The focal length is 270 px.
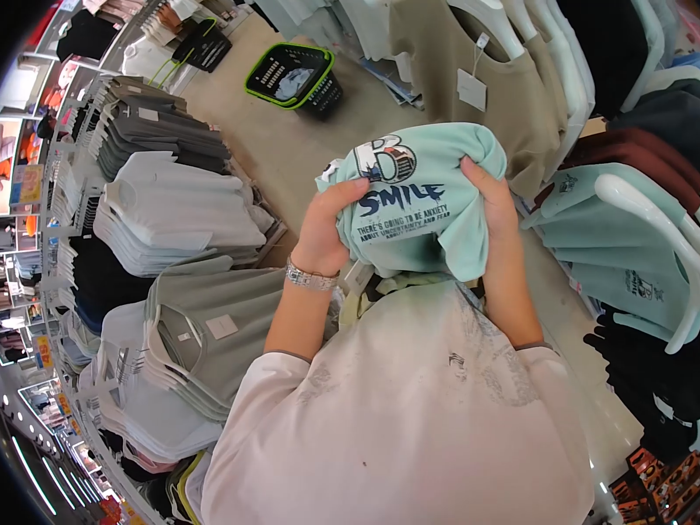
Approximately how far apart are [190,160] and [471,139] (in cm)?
119.3

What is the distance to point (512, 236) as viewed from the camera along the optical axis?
25.3 centimetres

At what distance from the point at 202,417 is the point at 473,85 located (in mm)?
1014

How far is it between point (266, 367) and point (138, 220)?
65.2cm

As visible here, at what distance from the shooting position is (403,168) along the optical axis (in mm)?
224

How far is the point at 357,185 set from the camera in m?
0.237

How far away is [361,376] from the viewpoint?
0.854ft

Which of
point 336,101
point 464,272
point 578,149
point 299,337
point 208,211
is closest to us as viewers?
point 464,272

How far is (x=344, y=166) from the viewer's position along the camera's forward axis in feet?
0.819

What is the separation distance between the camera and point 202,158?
1088mm

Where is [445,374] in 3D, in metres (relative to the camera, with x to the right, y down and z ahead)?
(0.093, 0.112, 0.239)

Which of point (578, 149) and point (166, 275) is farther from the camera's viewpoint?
point (166, 275)

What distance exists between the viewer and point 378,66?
1253mm

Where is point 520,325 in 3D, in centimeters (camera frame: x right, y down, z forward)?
(23.0, 8.7, 30.6)

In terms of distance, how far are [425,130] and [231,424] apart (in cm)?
38.8

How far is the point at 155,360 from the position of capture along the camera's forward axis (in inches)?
19.17

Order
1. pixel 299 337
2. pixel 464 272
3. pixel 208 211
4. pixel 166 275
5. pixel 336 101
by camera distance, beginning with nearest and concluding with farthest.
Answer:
pixel 464 272 < pixel 299 337 < pixel 166 275 < pixel 208 211 < pixel 336 101

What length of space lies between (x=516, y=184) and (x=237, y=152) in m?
1.899

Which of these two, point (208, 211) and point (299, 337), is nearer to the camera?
point (299, 337)

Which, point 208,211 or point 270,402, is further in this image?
point 208,211

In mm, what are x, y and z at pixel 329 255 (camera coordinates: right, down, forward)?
(-22, -8, 289)

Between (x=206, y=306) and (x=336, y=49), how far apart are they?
1302mm

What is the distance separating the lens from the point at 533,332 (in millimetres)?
313
